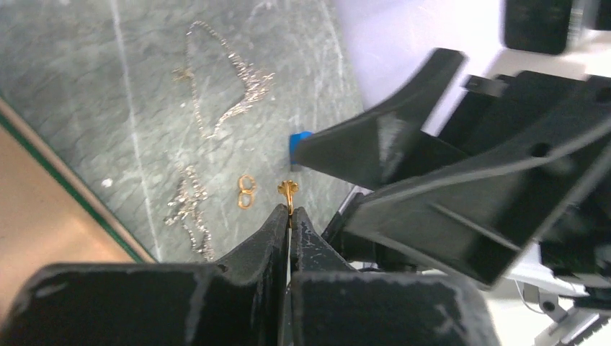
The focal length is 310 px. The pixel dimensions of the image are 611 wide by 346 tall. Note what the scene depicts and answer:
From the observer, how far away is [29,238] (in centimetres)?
16.4

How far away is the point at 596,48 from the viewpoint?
0.508 ft

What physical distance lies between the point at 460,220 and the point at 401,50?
543 millimetres

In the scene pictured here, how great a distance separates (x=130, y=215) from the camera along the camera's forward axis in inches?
9.65

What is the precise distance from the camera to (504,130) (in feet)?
0.52

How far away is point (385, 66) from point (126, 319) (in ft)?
2.18

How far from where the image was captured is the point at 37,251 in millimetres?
166

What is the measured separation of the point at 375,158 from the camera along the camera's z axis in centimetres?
19.1

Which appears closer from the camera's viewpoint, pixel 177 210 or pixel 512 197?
pixel 512 197

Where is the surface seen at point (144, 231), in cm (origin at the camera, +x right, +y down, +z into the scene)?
(-13.1, 4.7, 25.4)

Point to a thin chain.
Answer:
(223, 87)

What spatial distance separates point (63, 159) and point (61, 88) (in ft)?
0.16

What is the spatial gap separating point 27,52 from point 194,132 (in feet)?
0.42

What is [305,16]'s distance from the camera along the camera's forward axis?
0.47 metres

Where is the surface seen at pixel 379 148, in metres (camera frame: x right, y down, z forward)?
(0.045, -0.016, 0.188)

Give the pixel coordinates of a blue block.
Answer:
(294, 142)

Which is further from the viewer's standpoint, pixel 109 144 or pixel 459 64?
pixel 109 144

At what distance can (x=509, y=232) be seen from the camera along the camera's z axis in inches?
5.41

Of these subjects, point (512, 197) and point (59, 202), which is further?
point (59, 202)
